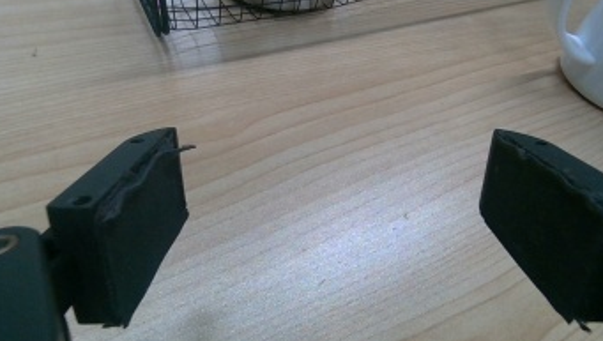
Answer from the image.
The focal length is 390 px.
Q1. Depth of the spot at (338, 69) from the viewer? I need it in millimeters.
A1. 225

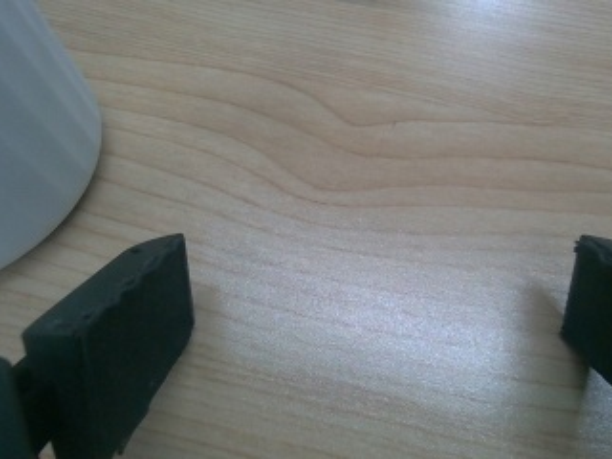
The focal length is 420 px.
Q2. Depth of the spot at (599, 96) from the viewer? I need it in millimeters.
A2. 125

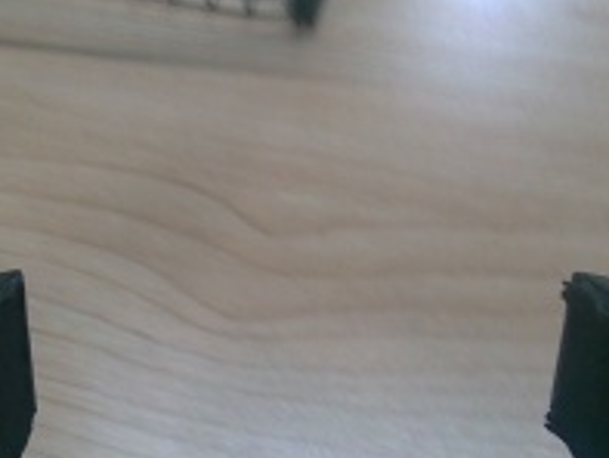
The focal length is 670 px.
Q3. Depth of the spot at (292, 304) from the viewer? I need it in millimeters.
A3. 153

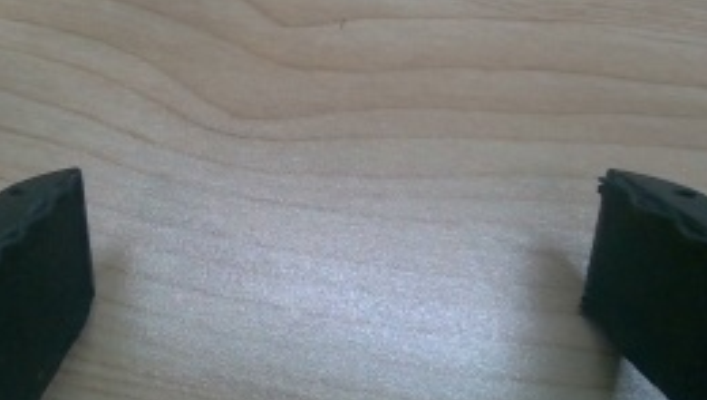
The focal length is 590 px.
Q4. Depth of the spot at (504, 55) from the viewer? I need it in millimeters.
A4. 128

